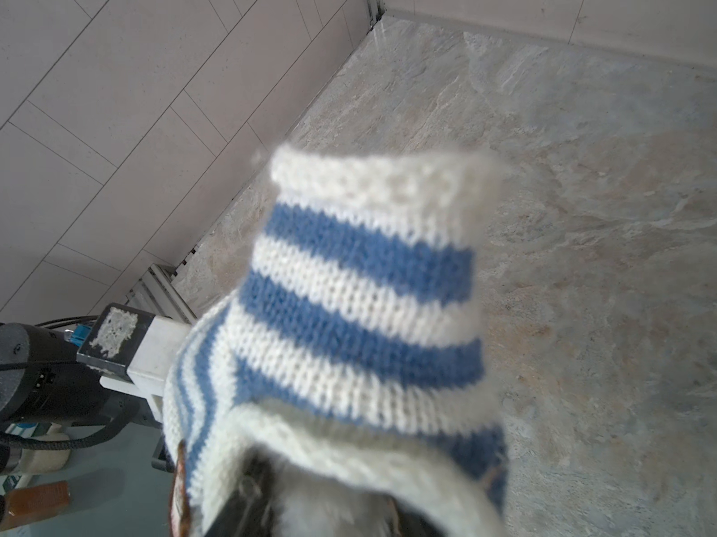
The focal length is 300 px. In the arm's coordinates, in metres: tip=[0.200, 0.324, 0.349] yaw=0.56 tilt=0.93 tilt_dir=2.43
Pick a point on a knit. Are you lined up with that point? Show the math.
Knit: pixel (374, 245)
Spot straight below the gripper: (420, 436)
Gap right in the picture ≈ 0.030 m, after correcting for the viewing angle (in raw pixels, the point is left of the landing spot)
Gap up in the picture ≈ 0.040 m
Picture right, in the arm's axes = (cos(yaw), sin(yaw)) = (cos(0.56), sin(0.56)) = (0.847, 0.531)
Picture up, in the arm's axes = (-sin(yaw), cos(yaw)) = (-0.531, 0.847)
Move = gap right × picture right + gap up × picture up = 0.030 × (0.847, 0.531) + 0.040 × (-0.531, 0.847) = (0.004, 0.050) m
Goal = tip + move = (0.200, 0.324) + (0.004, 0.050) = (0.204, 0.374) m
Length of the move = √(0.004² + 0.050²) = 0.050 m
Lined up (within 0.02 m)? 0.050 ≥ 0.02, so no
